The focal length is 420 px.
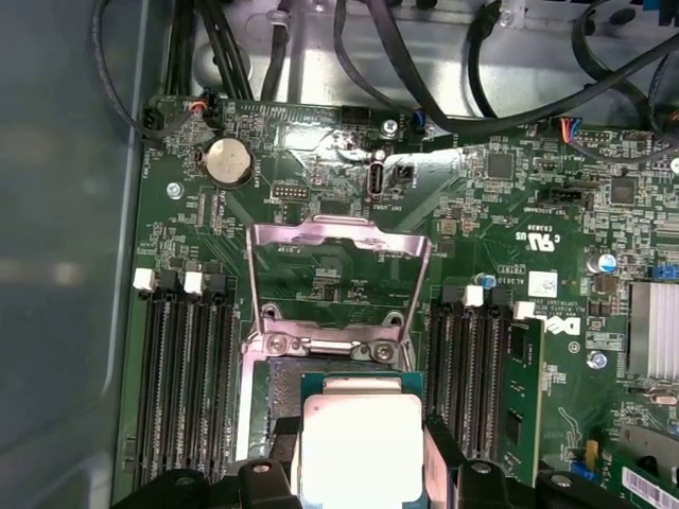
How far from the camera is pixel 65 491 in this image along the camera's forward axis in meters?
0.15

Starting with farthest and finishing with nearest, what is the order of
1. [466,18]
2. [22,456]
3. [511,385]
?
[466,18], [511,385], [22,456]

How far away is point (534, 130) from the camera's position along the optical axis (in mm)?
193

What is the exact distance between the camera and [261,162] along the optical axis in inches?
7.49

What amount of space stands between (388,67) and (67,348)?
18.5 cm

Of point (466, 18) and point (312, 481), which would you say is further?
point (466, 18)

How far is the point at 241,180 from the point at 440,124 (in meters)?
0.09

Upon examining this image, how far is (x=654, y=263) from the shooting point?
0.19m

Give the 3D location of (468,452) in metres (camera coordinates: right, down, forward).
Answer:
(0.057, 0.085, 0.183)

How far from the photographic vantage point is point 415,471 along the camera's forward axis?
0.14 meters

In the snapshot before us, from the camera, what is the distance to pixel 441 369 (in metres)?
0.18

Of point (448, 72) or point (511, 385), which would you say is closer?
point (511, 385)

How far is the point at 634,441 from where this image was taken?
15.9 cm

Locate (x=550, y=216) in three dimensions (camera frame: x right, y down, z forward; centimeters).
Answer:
(9.7, -1.9, 19.2)

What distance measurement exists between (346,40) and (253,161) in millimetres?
80

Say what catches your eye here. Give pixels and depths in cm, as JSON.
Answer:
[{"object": "cpu", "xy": [361, 451], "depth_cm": 14.5}]

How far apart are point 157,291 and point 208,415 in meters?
0.06

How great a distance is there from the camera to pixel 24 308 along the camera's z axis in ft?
0.41
